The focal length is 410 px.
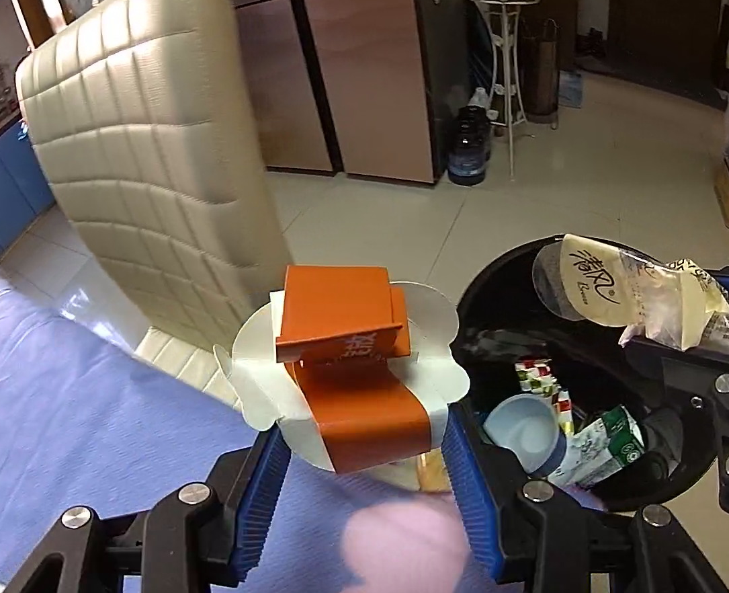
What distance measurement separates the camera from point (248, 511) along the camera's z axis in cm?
7.3

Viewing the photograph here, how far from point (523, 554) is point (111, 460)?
198 millimetres

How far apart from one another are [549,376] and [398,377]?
35.4 centimetres

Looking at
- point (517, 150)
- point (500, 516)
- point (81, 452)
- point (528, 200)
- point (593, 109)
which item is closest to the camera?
point (500, 516)

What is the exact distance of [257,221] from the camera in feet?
1.02

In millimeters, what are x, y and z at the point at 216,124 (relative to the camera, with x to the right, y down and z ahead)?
(-99, -117, 249)

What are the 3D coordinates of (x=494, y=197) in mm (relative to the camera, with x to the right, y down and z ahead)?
(487, -373, 1465)

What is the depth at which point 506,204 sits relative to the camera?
1.43m

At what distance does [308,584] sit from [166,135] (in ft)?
0.97

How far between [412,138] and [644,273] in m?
1.42

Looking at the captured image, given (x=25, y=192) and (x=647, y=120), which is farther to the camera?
(x=25, y=192)

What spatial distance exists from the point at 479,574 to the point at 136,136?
1.247 feet

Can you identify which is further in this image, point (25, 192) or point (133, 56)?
point (25, 192)

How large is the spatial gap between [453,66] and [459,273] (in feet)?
2.85

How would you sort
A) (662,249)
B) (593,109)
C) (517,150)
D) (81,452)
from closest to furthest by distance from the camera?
(81,452)
(662,249)
(517,150)
(593,109)

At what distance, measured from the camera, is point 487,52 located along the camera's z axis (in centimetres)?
149.4

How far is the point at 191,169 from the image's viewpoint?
27.6 cm

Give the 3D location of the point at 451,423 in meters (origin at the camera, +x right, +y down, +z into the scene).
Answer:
(0.024, 0.035, 0.108)

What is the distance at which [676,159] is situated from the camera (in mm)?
1530

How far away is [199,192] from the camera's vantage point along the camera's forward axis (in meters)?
0.29

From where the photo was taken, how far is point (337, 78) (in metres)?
1.33

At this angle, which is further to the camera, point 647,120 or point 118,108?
point 647,120

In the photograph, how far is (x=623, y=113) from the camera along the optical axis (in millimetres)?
1877
